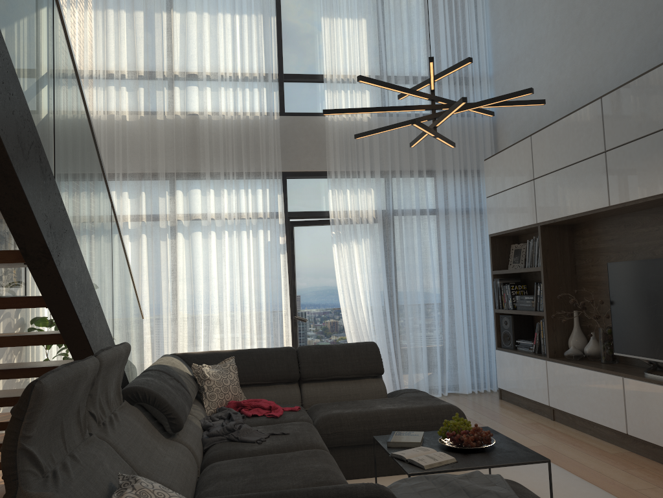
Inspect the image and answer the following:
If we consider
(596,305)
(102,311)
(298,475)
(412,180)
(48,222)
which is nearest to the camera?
(48,222)

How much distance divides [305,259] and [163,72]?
2.50 metres

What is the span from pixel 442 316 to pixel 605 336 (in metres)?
1.98

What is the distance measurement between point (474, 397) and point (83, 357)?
14.6 feet

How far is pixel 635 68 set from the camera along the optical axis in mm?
4235

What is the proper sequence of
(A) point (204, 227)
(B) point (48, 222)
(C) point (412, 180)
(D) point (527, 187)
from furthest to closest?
1. (C) point (412, 180)
2. (A) point (204, 227)
3. (D) point (527, 187)
4. (B) point (48, 222)

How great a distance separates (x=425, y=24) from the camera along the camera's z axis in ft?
21.4

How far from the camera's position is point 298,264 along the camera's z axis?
647 cm

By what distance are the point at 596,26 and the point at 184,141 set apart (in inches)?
155

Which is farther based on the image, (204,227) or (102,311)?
(204,227)

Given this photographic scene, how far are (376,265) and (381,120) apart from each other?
157 centimetres

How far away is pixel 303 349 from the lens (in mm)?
4419

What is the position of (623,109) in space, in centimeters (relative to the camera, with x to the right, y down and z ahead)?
(197, -94, 386)

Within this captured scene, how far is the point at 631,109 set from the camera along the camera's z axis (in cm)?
378

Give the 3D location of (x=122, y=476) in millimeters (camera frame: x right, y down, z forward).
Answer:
(-671, 731, 1844)

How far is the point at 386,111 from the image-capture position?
3108 millimetres

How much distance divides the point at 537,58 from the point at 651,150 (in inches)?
91.7

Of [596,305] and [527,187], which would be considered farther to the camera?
[527,187]

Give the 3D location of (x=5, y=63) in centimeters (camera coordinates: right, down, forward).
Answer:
(-98, -56, 173)

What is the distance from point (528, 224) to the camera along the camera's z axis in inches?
204

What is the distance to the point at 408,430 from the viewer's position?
11.9ft

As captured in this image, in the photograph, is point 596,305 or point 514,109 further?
point 514,109

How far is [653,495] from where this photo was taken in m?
3.13
